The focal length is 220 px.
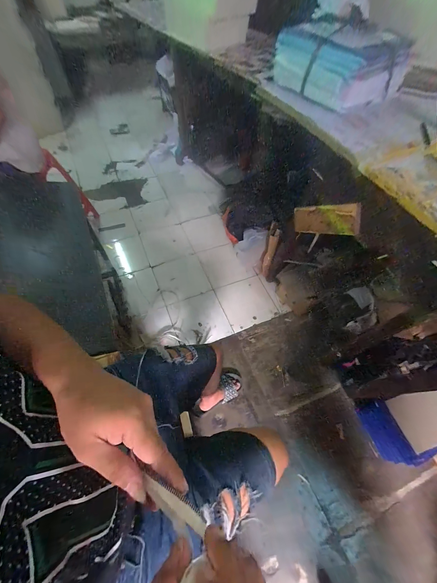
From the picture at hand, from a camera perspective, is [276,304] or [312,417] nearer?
[312,417]

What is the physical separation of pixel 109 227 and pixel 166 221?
0.395 metres

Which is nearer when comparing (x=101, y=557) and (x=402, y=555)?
(x=101, y=557)

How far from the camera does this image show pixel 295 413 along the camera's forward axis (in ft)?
3.272

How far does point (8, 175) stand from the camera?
1027mm

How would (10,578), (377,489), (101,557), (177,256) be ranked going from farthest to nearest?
(177,256) → (377,489) → (101,557) → (10,578)

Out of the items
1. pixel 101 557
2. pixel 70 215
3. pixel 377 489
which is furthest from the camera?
pixel 70 215

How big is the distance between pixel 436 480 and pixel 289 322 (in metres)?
0.855

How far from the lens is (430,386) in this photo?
91.0 cm

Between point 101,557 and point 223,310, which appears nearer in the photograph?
point 101,557

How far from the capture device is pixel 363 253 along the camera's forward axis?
0.997 meters

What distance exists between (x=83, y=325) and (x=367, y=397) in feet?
4.457

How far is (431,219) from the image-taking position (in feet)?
1.606

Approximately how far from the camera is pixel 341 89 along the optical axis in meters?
0.677

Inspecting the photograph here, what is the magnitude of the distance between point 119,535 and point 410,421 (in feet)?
3.614

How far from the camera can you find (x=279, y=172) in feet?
3.415

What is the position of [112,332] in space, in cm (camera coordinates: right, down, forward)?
(-55.1, 22.0, 108.9)

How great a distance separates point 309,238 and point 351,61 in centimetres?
58.3

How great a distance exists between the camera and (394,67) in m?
0.635

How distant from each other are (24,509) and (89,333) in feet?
3.271

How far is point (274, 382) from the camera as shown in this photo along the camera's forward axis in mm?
1055

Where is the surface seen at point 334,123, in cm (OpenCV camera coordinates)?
(36.4, -52.3, 75.3)

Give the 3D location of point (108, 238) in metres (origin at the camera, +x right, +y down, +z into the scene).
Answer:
(-0.774, -0.351, 1.519)
